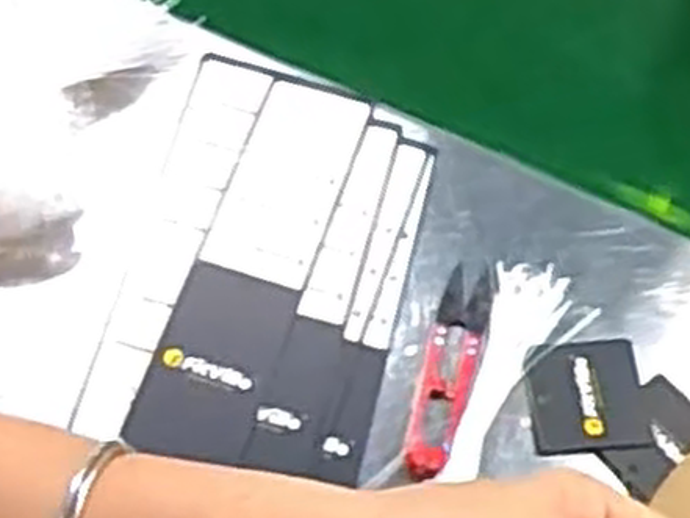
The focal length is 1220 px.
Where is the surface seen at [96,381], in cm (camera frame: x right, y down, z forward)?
(-10.8, 5.3, 52.7)

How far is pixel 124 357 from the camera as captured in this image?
1.749 feet

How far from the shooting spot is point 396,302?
0.557 m

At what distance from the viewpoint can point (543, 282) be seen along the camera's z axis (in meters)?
0.569

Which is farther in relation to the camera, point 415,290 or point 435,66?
point 435,66

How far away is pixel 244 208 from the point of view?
0.566 metres

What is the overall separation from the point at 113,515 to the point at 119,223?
212mm

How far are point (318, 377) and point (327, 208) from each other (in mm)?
83

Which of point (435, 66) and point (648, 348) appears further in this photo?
point (435, 66)

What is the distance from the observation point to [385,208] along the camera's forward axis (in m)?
0.573

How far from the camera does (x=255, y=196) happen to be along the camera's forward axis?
0.571 meters

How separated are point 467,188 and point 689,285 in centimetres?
11.2

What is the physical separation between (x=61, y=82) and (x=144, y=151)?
0.050m

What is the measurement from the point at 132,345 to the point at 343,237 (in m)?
0.108

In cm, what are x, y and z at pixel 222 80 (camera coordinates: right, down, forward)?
(-6.0, -8.8, 60.1)

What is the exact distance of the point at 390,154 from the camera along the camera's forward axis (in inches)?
23.03

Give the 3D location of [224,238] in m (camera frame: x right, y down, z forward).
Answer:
(-0.055, -0.009, 0.559)

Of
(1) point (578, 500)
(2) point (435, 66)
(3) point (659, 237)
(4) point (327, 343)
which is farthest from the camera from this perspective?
(2) point (435, 66)

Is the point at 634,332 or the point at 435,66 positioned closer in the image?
the point at 634,332

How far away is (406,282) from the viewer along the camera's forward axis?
561 mm

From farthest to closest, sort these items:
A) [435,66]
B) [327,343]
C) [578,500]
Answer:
1. [435,66]
2. [327,343]
3. [578,500]

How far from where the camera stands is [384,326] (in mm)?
551

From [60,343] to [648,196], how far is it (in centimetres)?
29.9
